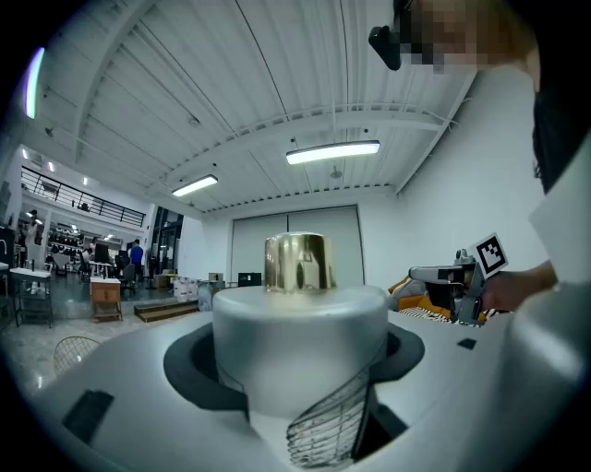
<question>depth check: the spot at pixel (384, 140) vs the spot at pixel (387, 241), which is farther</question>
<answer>spot at pixel (387, 241)</answer>
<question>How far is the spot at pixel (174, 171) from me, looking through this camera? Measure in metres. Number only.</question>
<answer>2.00</answer>
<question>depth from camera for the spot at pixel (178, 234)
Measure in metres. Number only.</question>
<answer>4.60</answer>
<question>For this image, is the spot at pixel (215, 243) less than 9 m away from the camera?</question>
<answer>yep</answer>
